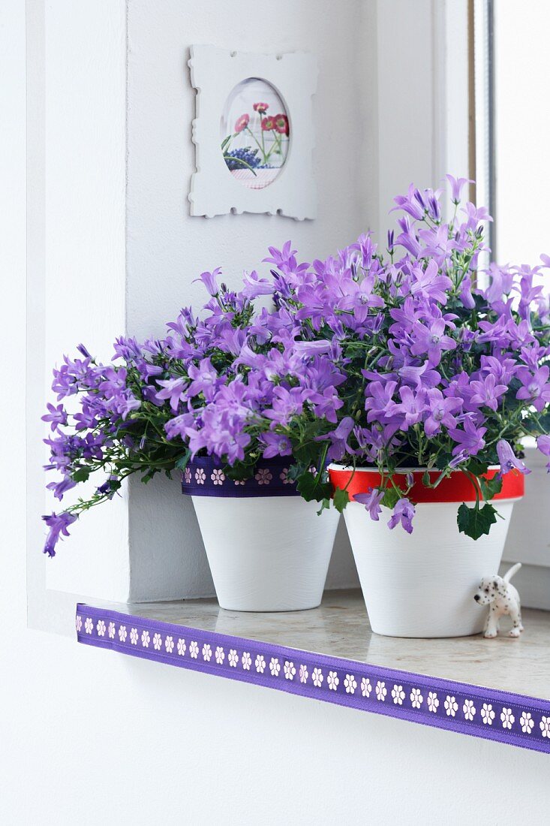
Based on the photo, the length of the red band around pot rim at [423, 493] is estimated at 14 centimeters.
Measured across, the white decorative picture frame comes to 10 centimeters.
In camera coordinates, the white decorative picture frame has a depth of 152 centimeters.
